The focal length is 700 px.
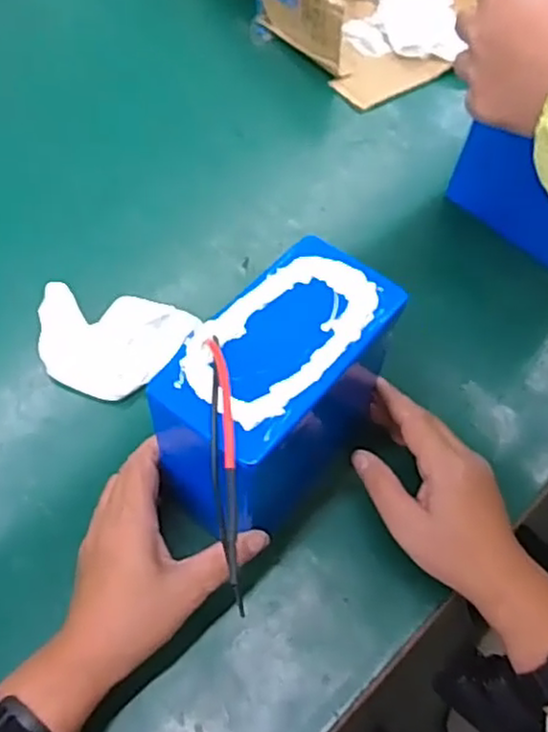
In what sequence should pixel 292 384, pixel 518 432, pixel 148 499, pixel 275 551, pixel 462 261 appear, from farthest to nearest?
pixel 462 261 > pixel 518 432 > pixel 275 551 > pixel 148 499 > pixel 292 384

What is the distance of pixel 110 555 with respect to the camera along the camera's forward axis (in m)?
0.392

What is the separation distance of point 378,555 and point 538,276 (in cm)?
26.3

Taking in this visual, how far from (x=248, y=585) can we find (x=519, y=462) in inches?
9.08

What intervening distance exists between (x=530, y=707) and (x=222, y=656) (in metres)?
0.181

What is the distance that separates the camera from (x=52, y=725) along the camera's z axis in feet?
1.149

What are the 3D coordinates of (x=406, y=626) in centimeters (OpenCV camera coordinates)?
(8.2, 16.3, 43.5)

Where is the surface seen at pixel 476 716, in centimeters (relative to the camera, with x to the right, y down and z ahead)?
(12.2, 21.2, 42.2)

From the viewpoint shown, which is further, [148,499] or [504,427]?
[504,427]

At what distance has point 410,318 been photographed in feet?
1.960

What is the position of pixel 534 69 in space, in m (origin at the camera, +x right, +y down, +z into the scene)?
(0.146, -0.165, 0.405)

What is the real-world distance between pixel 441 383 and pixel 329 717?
276 millimetres

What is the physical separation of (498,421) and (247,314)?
10.10 inches

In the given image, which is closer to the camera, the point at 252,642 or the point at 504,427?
the point at 252,642

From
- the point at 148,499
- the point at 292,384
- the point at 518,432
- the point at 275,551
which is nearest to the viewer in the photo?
the point at 292,384

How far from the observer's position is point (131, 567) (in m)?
0.388

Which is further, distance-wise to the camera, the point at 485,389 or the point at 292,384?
the point at 485,389

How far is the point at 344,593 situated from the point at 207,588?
10.1 cm

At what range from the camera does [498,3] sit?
41.7 centimetres

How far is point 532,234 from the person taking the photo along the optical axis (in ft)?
1.882

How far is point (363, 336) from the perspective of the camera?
0.377 m

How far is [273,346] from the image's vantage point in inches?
14.67

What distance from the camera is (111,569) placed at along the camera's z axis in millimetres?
387
